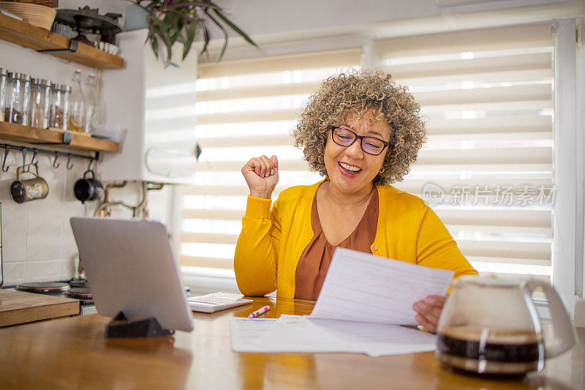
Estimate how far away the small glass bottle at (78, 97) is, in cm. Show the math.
Edge pixels: (78, 69), (76, 132)
True size ~ 30.1 cm
Apparent size = sqrt((78 - 76)**2 + (132 - 69)**2) = 63 px
Focal length ~ 510 px
Distance = focal length * true size / apparent size = 510 * 30.1 / 63 = 243.7 cm
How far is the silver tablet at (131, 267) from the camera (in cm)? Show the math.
Edge pixels: (70, 219), (192, 330)
True size ~ 30.3 cm
Apparent size = sqrt((192 - 70)**2 + (330 - 219)**2) = 165 px
Distance = focal length * true size / apparent size = 510 * 30.3 / 165 = 93.7 cm
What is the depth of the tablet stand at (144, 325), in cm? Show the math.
Edge pixels: (105, 331), (175, 331)
True size ~ 12.9 cm
Apparent size = 175 - 105 = 70 px
Distance = focal length * true size / apparent size = 510 * 12.9 / 70 = 94.0 cm
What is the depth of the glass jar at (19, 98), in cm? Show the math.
Edge pixels: (19, 72), (16, 124)
True size ~ 21.7 cm
Apparent size = sqrt((19 - 16)**2 + (124 - 72)**2) = 52 px
Distance = focal length * true size / apparent size = 510 * 21.7 / 52 = 212.8 cm
